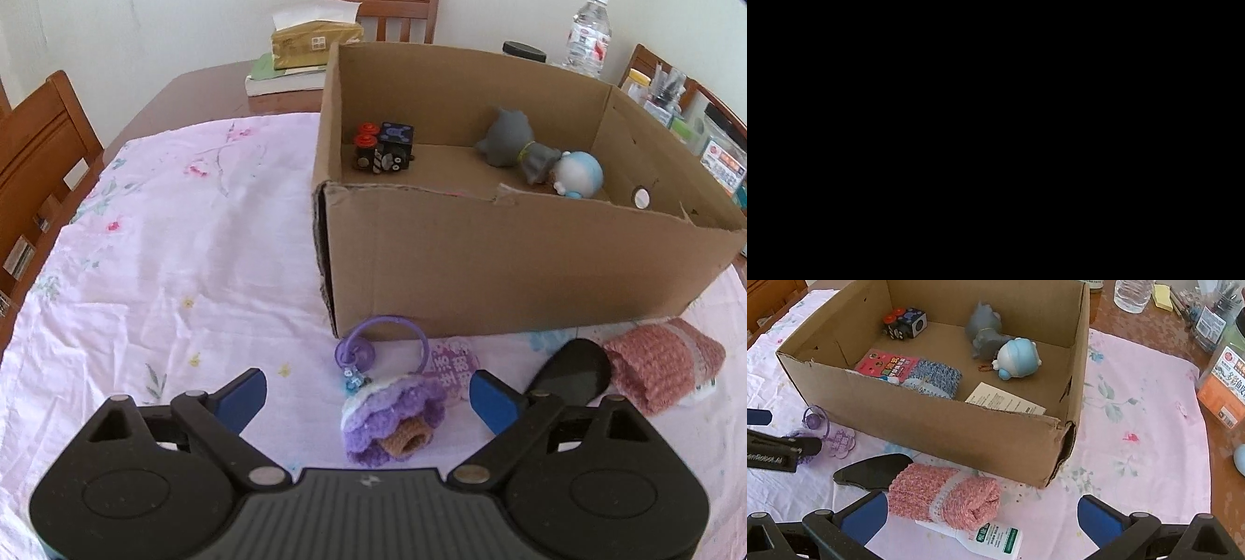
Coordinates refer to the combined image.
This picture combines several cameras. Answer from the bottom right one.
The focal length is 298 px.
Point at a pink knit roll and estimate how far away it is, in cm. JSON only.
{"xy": [946, 496], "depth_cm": 21.5}
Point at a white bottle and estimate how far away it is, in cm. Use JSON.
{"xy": [994, 538], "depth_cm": 22.8}
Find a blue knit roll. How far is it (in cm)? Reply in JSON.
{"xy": [936, 379], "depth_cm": 30.3}
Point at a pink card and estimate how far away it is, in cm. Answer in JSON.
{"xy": [886, 365], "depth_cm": 35.5}
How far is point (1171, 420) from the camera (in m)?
0.31
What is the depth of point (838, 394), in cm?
25.1
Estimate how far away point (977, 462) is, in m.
0.26
